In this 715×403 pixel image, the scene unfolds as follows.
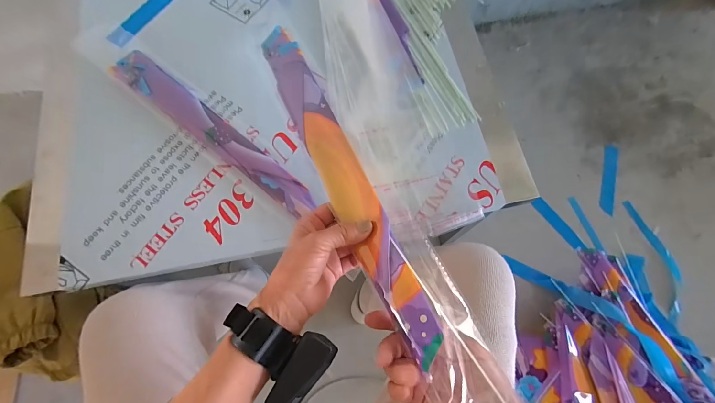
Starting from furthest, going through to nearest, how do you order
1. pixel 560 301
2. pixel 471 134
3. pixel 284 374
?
pixel 560 301 > pixel 471 134 > pixel 284 374

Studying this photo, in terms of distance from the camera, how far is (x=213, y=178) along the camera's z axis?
530 mm

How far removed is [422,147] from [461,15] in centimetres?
30.1

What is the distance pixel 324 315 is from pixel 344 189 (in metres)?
0.580

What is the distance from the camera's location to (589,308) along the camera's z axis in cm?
76.9

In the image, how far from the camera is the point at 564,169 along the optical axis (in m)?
1.052

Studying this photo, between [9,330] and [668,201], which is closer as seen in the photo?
[9,330]

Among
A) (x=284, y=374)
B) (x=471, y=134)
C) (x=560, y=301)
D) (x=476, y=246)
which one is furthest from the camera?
(x=560, y=301)

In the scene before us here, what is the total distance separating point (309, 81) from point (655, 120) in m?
1.217

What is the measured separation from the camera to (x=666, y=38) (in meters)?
1.231

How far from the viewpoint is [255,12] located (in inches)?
24.92

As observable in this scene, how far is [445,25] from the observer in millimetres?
637

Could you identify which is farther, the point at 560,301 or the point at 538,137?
the point at 538,137

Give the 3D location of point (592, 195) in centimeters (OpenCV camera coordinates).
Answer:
(71.2, -1.7, 100.3)

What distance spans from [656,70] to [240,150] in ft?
4.786

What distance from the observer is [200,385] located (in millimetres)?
273

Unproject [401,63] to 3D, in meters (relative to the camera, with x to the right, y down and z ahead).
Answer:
(0.078, -0.245, 0.591)

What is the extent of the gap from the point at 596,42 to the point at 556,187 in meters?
0.596

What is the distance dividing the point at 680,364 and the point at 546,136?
0.682 metres

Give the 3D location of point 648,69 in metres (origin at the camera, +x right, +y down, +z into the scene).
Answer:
(1.047, -0.476, 1.194)

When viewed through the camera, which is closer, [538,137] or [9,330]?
[9,330]

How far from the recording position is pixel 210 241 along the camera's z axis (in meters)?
0.498

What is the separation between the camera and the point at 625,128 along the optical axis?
42.51 inches
